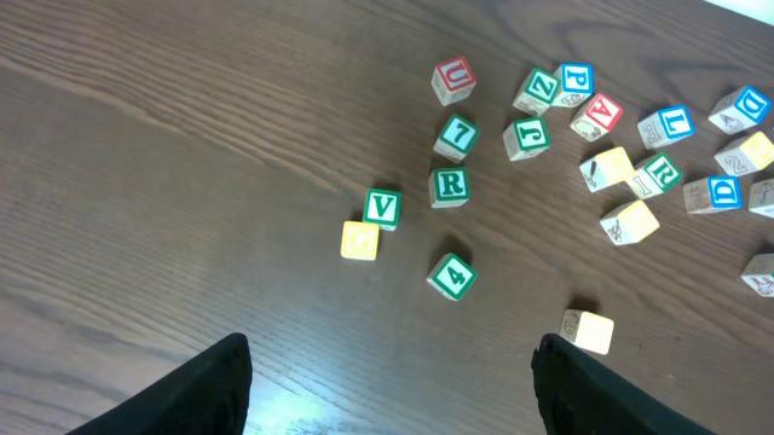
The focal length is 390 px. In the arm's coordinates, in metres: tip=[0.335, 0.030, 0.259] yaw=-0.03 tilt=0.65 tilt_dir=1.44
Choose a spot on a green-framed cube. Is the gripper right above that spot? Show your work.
Green-framed cube: at (382, 199)
Where the gripper would land: (364, 310)
Gap right in the image ≈ 0.013 m
Gap up in the image ≈ 0.095 m
Image right, in the arm's axes = (cos(yaw), sin(yaw)) = (cos(-0.03), sin(-0.03)) = (1.000, -0.030)
Image up, in the arm's axes = (-sin(yaw), cos(yaw)) = (0.030, 1.000)
Move = gap right * image right + gap up * image up = 0.013 * (1.000, -0.030) + 0.095 * (0.030, 1.000) = (0.016, 0.095) m
Target = tip + move = (0.335, 0.030) + (0.016, 0.095) = (0.351, 0.125) m
Distance to move = sqrt(0.016^2 + 0.095^2) = 0.096 m
Lined up (within 0.02 m)? 0.096 >= 0.02, so no
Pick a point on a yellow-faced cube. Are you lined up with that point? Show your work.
Yellow-faced cube: at (360, 233)
Where the gripper would land: (364, 310)
Gap right in the image ≈ -0.005 m
Gap up in the image ≈ 0.066 m
Image right, in the arm's axes = (cos(yaw), sin(yaw)) = (cos(-0.03), sin(-0.03)) = (1.000, -0.030)
Image up, in the arm's axes = (-sin(yaw), cos(yaw)) = (0.030, 1.000)
Move = gap right * image right + gap up * image up = -0.005 * (1.000, -0.030) + 0.066 * (0.030, 1.000) = (-0.003, 0.066) m
Target = tip + move = (0.335, 0.030) + (-0.003, 0.066) = (0.332, 0.096) m
Distance to move = sqrt((-0.003)^2 + 0.066^2) = 0.066 m
Lined up (within 0.02 m)? 0.066 >= 0.02, so no
